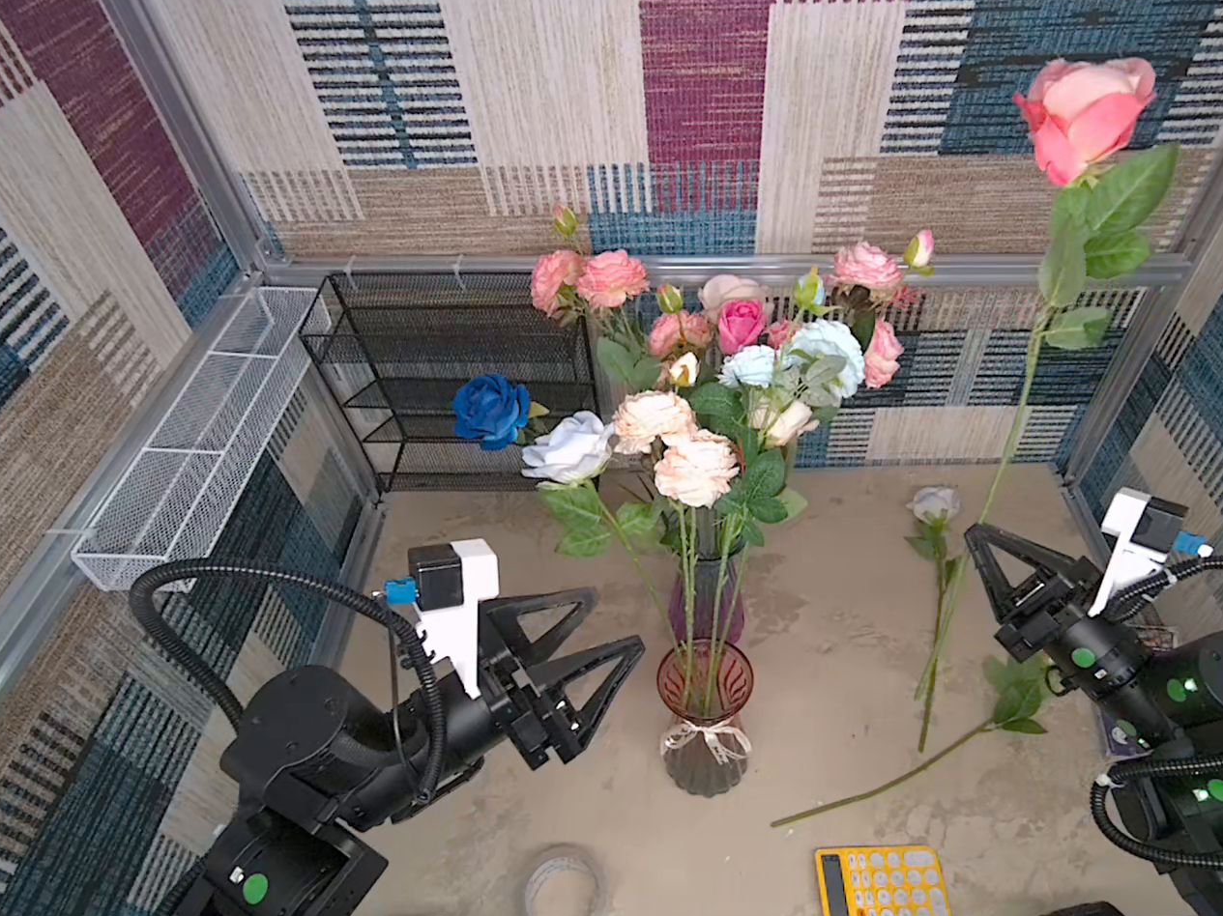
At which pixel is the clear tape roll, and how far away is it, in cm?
(553, 858), 80.1 cm
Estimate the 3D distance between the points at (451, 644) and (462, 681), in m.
0.025
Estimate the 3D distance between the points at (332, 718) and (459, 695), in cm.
8.8
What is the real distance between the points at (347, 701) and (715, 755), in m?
0.455
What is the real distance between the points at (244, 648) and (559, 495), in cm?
52.9
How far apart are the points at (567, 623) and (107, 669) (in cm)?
50.2
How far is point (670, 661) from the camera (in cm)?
76.7
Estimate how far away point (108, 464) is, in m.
0.701
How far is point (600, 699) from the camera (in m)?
0.471
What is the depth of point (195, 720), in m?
0.822
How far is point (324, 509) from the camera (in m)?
1.125
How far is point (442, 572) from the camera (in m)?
0.425
